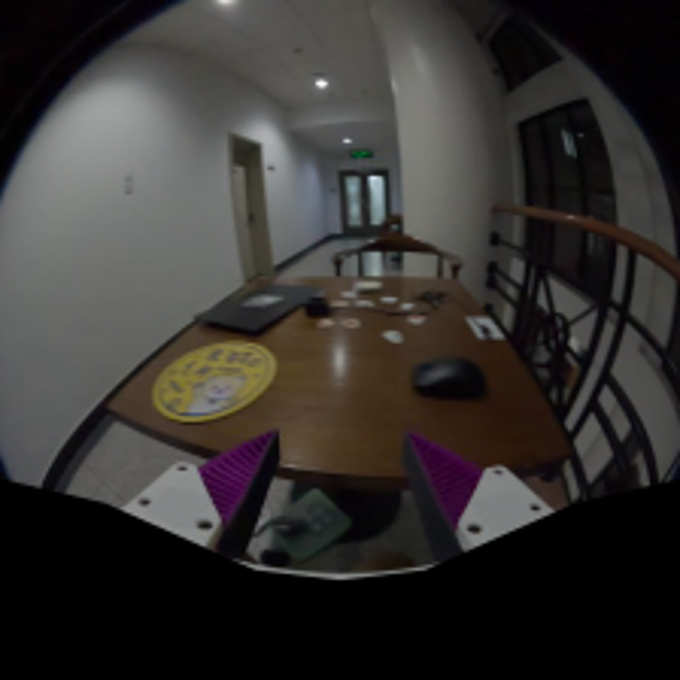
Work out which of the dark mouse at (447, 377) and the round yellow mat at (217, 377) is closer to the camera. That would be the dark mouse.
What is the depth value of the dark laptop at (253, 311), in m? Close to 0.621 m.
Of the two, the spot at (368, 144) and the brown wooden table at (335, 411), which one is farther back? Farther: the spot at (368, 144)
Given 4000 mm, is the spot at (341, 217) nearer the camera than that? nope
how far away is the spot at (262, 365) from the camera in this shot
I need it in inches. Depth: 16.8 in.
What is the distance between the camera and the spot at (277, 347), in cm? About 48.5 cm from the camera.
